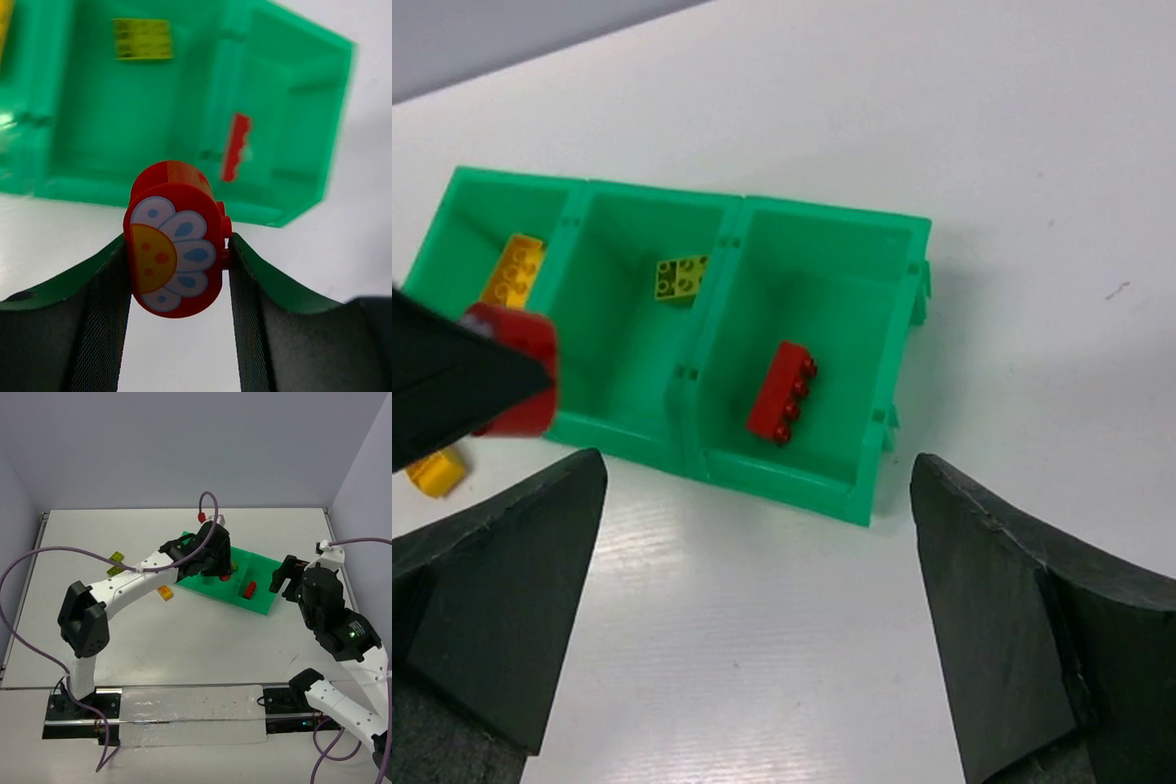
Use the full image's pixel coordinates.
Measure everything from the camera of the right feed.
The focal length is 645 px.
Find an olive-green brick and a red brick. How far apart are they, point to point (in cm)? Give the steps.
Olive-green brick: pixel (678, 280), depth ≈ 46.4 cm
Red brick: pixel (779, 390), depth ≈ 41.1 cm
Offset across the image ≈ 10.8 cm
Depth offset = 46.4 − 41.1 = 5.3 cm
Total distance = √(offset across the image² + depth offset²) = √(10.8² + 5.3²) = 12.0 cm
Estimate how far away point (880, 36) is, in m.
0.519
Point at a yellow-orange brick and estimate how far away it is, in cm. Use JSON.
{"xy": [516, 270], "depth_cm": 49.7}
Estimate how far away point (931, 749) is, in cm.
36.0
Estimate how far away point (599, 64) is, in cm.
59.2
